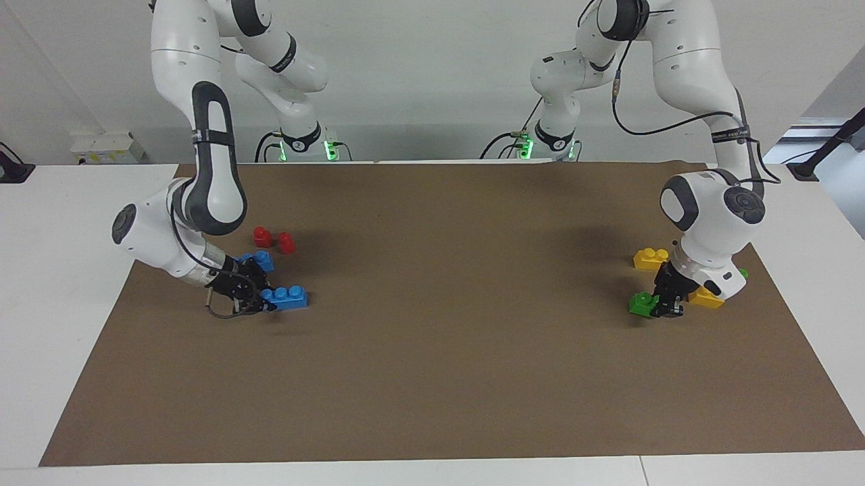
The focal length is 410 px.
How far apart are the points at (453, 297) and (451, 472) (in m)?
0.369
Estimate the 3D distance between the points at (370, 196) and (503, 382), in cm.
61.2
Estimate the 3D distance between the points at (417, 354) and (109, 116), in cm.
177.9
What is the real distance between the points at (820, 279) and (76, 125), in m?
2.685
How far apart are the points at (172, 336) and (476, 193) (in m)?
0.825
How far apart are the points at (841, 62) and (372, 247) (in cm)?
213.0
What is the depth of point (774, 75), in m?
1.772
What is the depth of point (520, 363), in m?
0.897
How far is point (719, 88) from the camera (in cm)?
73.8
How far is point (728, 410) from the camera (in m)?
0.846
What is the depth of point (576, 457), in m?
0.786
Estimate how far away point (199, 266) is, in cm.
74.7
